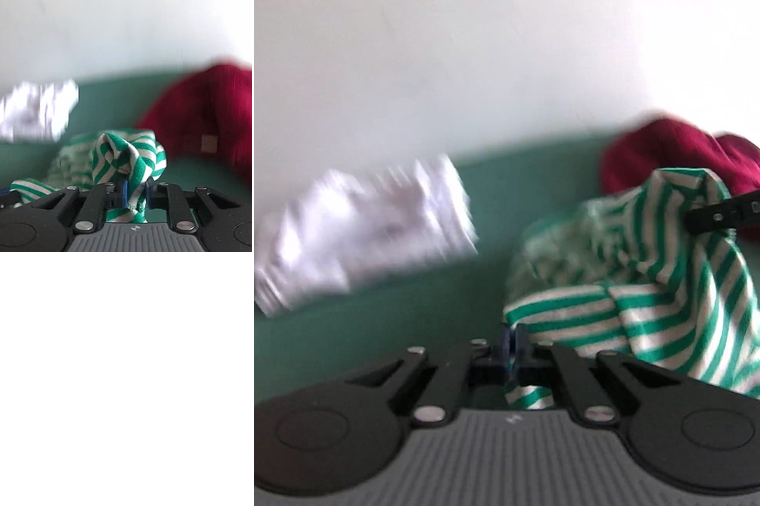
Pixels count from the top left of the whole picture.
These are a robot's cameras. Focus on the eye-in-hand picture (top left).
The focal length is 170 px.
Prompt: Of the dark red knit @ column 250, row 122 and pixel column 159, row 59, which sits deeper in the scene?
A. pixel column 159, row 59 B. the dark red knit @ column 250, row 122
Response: A

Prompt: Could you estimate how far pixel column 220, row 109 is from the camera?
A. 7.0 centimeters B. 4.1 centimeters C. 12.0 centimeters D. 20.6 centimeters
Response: D

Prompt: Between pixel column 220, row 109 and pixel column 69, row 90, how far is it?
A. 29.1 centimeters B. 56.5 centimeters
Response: A

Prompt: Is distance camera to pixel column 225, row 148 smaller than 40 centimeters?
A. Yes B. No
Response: A

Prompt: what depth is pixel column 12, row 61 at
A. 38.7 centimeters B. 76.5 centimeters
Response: A

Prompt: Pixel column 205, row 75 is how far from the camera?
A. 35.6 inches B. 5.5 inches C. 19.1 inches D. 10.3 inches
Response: D

